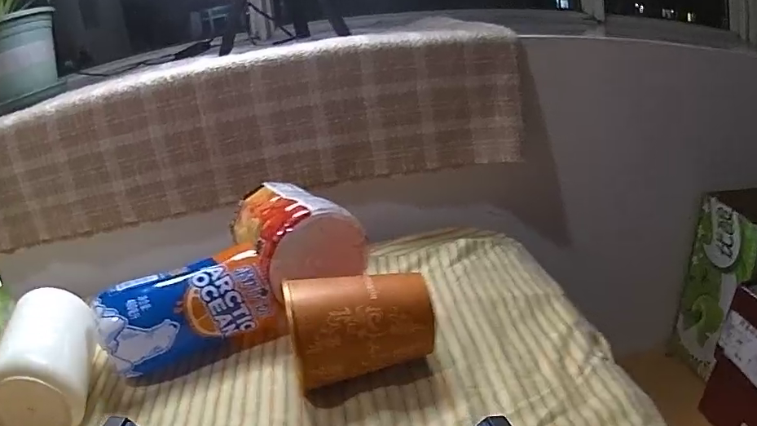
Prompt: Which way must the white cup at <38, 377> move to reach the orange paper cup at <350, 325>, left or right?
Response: right

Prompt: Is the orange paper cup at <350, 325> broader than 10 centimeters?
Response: no

